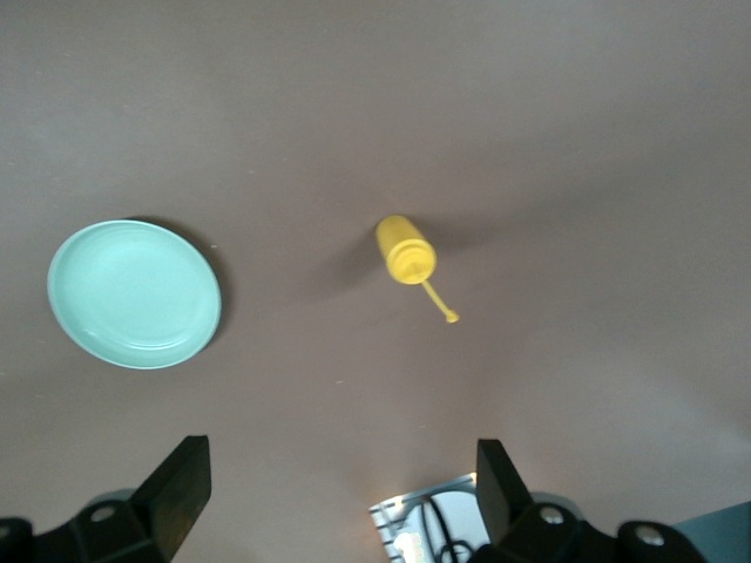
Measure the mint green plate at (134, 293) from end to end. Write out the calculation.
True size ~ 20.4 cm
Edge pixels: (48, 294), (220, 294)
Apparent size = 220 - 48 = 172 px
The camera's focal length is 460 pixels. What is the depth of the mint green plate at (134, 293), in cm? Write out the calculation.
Depth = focal length * true size / apparent size = 460 * 20.4 / 172 = 54.6 cm
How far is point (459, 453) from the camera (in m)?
0.723
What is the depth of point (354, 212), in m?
0.575
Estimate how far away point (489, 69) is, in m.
0.533
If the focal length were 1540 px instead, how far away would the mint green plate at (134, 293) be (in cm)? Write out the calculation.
Depth = focal length * true size / apparent size = 1540 * 20.4 / 172 = 182.7 cm
